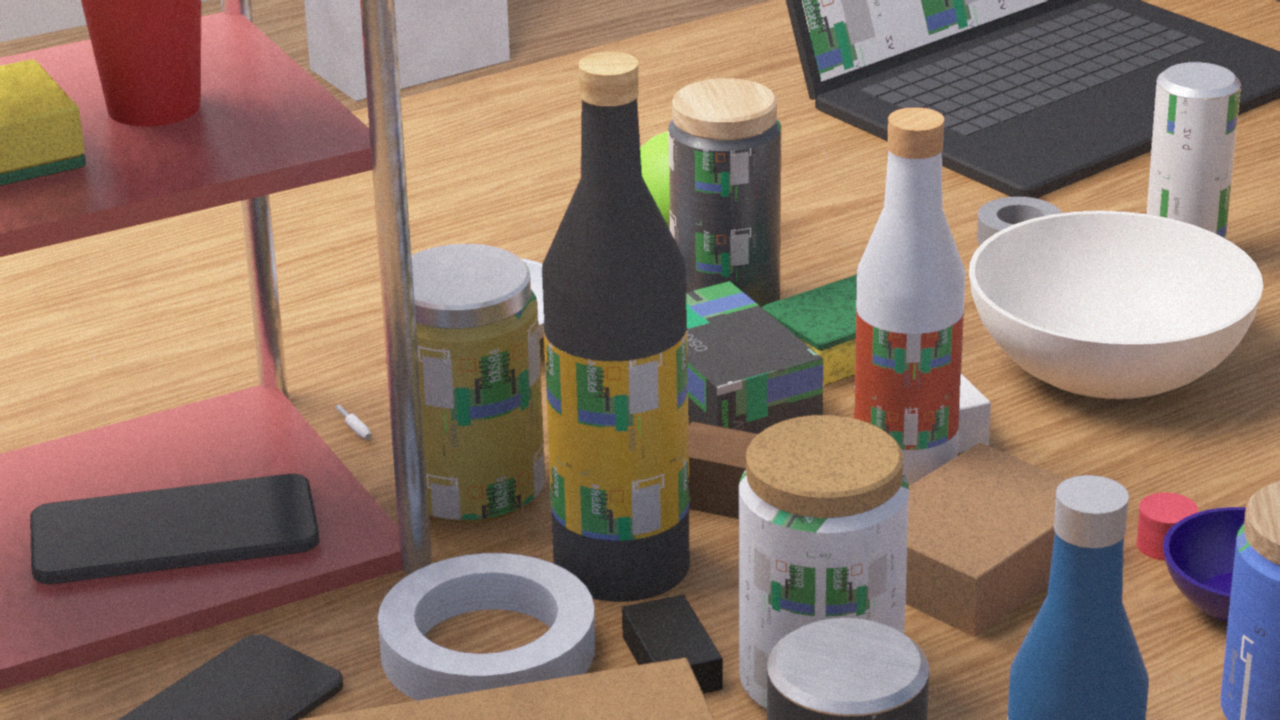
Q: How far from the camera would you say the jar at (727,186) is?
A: From where the picture was taken, the jar at (727,186) is about 1.71 m away.
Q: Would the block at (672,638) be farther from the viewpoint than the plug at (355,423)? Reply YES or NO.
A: NO.
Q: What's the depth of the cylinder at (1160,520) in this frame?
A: Measured from the camera, the cylinder at (1160,520) is 1.52 m away.
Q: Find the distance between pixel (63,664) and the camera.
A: By my estimate, pixel (63,664) is 1.45 m from the camera.
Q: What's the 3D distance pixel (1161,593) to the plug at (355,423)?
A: The distance from pixel (1161,593) to the plug at (355,423) is 0.49 m.
